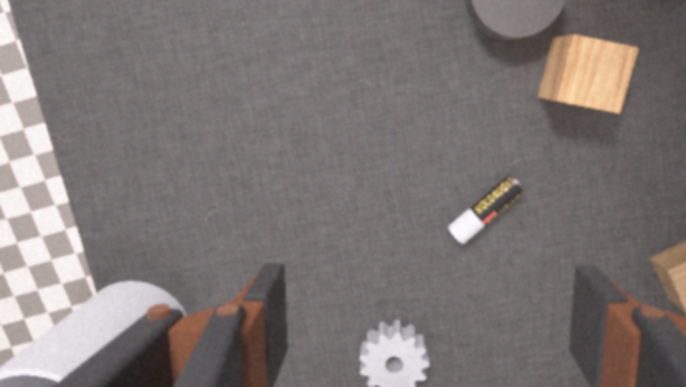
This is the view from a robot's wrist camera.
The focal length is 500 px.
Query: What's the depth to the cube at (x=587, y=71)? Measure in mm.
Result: 252 millimetres from the camera.
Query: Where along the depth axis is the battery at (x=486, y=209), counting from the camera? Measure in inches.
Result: 11.7 inches.
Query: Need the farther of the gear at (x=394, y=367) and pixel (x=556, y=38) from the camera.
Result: It would be the gear at (x=394, y=367).
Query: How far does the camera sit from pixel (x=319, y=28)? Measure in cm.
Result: I'd estimate 29.6 centimetres.
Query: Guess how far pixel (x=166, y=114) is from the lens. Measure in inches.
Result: Roughly 12.5 inches from the viewpoint.
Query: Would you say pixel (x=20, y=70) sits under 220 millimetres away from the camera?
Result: no
